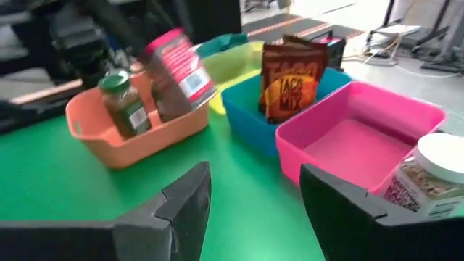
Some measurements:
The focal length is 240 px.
Along the gripper's pointing direction, how far is the fingertip plane from the orange tray at [118, 152]?
(A) 32.6 centimetres
(B) 19.8 centimetres
(C) 12.0 centimetres
(D) 53.7 centimetres
Answer: (B)
Along the gripper's forward direction, how far do the fingertips have left to the pink tray at [355, 133]?
(A) 35.7 centimetres
(B) 17.2 centimetres
(C) 24.7 centimetres
Answer: (C)
Along the line the hand is pointing, how far ahead of the fingertips does the white-lidded jar lie?
(A) 7.1 centimetres
(B) 5.1 centimetres
Answer: (A)
Which way and how far, horizontally and vertically, to line the fingers up with the white-lidded jar?
(A) 14.7 centimetres left, then 5.7 centimetres up
(B) 14.7 centimetres left, then 5.7 centimetres down
(C) 14.7 centimetres right, then 5.7 centimetres up
(D) 14.7 centimetres right, then 5.7 centimetres down
Answer: (D)
